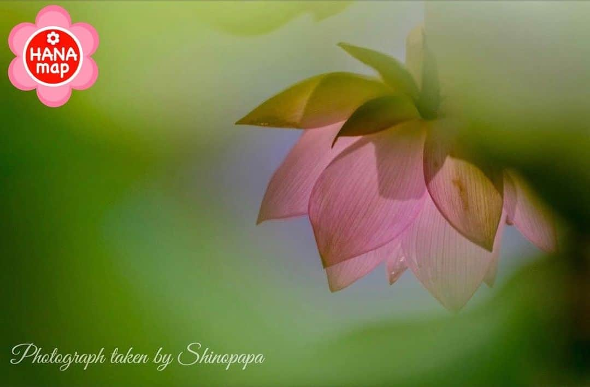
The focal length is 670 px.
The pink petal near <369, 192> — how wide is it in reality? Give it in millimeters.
52 mm
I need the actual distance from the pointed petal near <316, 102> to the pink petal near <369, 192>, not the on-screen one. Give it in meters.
0.056 m
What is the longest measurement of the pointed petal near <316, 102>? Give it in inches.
3.2 in
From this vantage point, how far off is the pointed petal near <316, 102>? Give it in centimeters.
35.5 cm
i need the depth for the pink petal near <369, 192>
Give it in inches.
13.7 in
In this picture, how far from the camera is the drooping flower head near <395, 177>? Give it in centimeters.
34.7 cm
